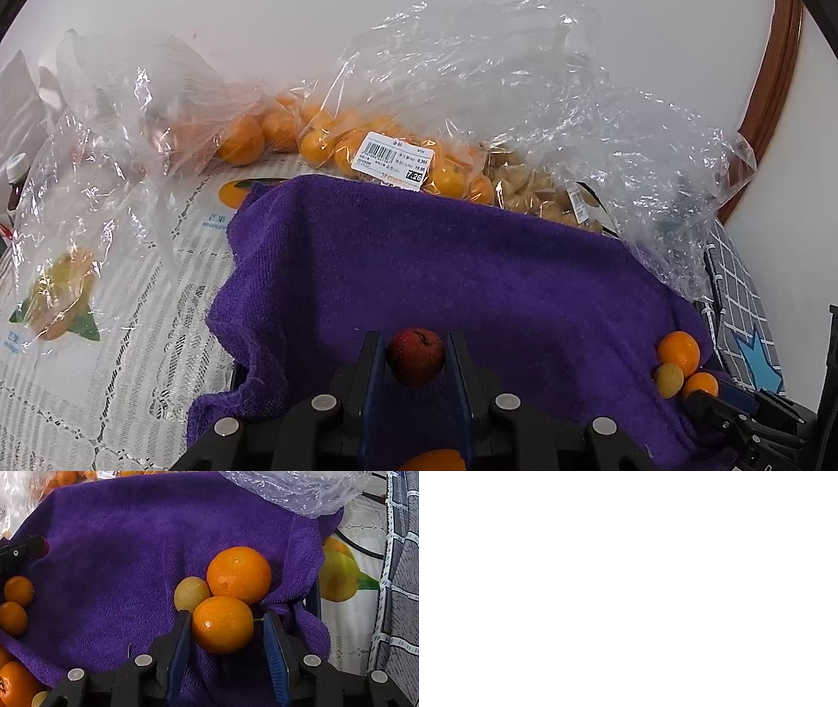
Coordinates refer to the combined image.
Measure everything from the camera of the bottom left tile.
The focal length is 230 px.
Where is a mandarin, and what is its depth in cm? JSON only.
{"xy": [222, 624], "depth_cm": 10.7}
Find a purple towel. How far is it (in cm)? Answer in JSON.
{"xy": [119, 543], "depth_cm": 20.6}
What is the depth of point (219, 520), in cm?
20.9
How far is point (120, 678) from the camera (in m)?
0.064
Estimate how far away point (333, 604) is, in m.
0.149
